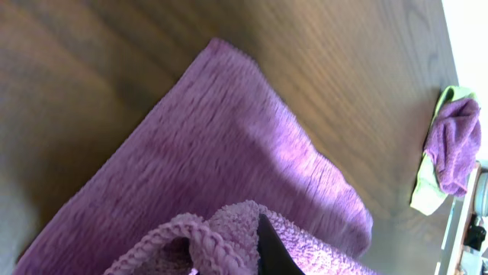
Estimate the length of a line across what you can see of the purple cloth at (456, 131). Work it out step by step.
Real size ≈ 17.0 cm
Edges: (440, 187), (466, 98)
Size in the image = √((466 - 440)² + (187 - 98)²) = 93 px
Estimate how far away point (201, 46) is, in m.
0.129
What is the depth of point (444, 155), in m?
0.425
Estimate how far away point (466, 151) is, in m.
0.441
